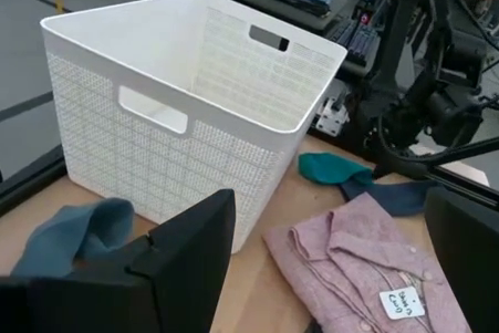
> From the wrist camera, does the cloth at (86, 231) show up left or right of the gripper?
Left.
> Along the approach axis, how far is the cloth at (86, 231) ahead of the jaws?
Around 24 centimetres.
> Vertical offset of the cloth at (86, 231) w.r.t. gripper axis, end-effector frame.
Down by 18 centimetres.
